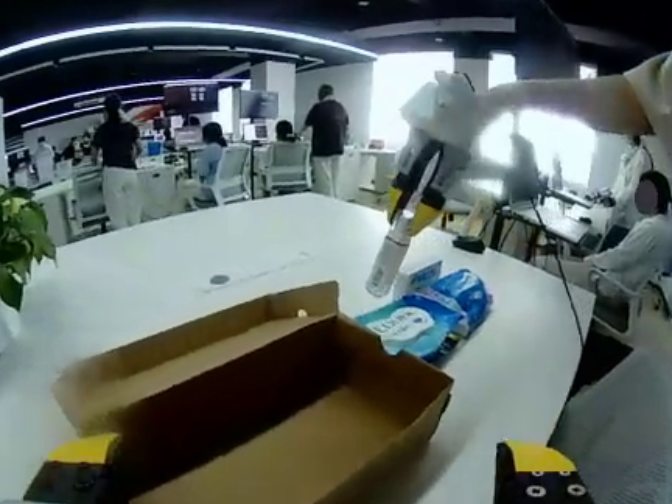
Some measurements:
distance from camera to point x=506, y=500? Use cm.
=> 6.3 cm, roughly.
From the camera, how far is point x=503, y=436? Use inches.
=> Roughly 11.7 in from the viewpoint.
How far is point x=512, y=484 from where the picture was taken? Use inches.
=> About 2.6 in from the camera.
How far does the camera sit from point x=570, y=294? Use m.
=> 0.643 m, roughly.
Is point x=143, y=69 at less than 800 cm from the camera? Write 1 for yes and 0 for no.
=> 1
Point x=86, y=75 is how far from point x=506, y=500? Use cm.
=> Around 681.9 cm, point to point.
